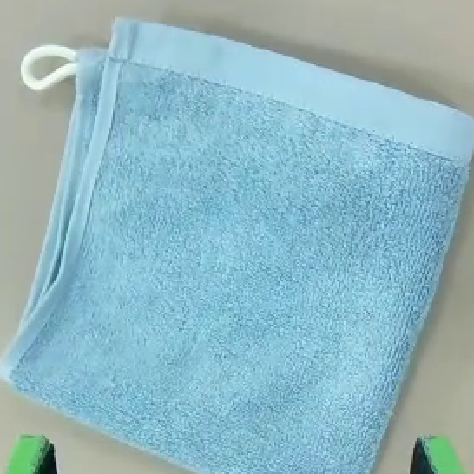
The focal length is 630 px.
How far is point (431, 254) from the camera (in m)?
0.225
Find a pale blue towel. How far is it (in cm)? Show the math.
Pixel: (257, 205)
Opposite edges: (169, 459), (292, 59)
Size in pixels = √((292 - 169)² + (459 - 59)²) = 418 px
Actual size ≈ 17.2 cm
Distance = focal length × actual size / size in pixels = 630 × 17.2 / 418 = 25.9 cm
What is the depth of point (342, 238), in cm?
23.7
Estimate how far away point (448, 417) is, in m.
0.258
